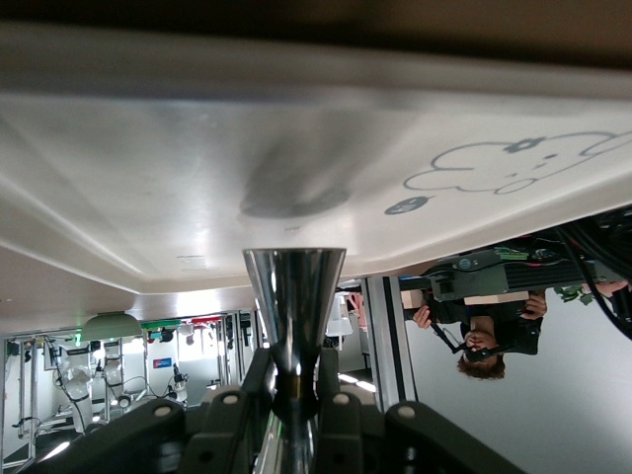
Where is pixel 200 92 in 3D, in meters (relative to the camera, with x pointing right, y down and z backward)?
(-0.019, -0.024, -0.063)

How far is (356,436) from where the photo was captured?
3.70 inches

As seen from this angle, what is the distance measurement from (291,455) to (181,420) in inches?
1.87

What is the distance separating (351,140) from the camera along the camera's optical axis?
3.77 inches

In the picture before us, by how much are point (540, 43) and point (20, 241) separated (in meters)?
0.138

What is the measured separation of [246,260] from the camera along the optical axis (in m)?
0.145

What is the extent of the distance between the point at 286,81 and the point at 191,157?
0.041 metres

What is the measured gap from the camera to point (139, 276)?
277mm

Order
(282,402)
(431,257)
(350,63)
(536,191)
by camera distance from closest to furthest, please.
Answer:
(350,63)
(282,402)
(536,191)
(431,257)

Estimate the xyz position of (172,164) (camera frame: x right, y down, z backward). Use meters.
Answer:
(-0.037, -0.019, -0.096)

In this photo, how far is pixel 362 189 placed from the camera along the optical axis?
0.138 meters

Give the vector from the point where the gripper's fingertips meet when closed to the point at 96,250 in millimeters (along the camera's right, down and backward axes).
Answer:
(-90, -58, -6)

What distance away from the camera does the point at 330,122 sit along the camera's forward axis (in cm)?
8.5

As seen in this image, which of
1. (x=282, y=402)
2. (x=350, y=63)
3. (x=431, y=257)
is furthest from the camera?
(x=431, y=257)

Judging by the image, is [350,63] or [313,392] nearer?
[350,63]

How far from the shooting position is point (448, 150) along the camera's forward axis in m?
0.110

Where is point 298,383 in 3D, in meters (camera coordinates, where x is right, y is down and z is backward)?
(-0.007, 0.052, -0.140)

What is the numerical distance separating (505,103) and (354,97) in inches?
1.32

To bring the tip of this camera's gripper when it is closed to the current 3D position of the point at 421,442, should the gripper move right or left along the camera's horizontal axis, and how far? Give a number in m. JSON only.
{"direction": "right", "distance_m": 0.037}

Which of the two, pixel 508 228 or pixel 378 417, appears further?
pixel 508 228

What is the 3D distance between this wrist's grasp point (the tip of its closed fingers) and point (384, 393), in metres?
0.351

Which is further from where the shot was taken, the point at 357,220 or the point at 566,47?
the point at 357,220

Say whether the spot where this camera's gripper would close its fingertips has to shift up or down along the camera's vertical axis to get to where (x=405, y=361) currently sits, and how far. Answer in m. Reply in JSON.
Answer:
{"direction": "down", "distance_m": 0.092}

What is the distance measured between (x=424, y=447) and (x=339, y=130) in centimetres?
8.2

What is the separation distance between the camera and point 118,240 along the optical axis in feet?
0.556

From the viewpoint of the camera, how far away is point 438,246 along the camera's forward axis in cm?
27.9

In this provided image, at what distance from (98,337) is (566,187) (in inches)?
37.10
